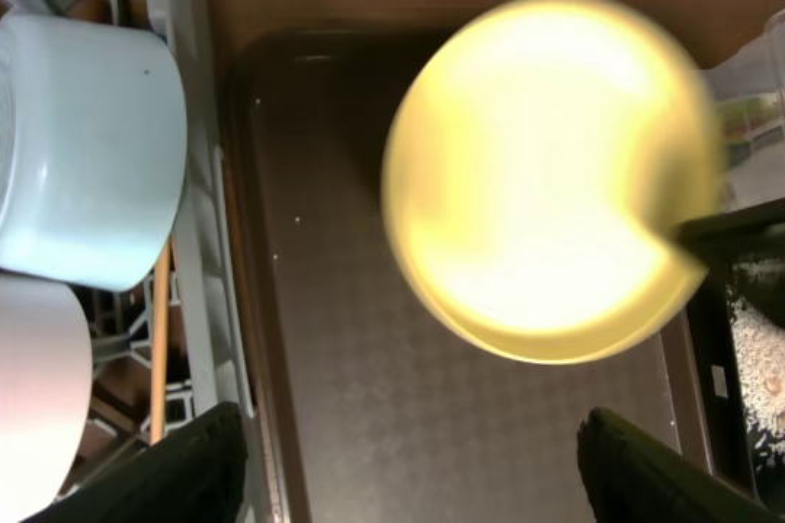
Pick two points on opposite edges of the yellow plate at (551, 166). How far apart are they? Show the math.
Real span ≈ 18.0 cm
Opposite edges: (384, 182), (717, 182)
Span in the image = 717 - 384 = 333 px
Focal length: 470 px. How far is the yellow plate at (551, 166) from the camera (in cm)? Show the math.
Distance = focal length · real span / span in the image = 470 · 18.0 / 333 = 25.4 cm
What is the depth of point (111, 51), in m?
0.17
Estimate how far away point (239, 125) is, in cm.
28.9
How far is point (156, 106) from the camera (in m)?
0.18
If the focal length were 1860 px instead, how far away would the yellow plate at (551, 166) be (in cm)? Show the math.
Distance = focal length · real span / span in the image = 1860 · 18.0 / 333 = 100.5 cm
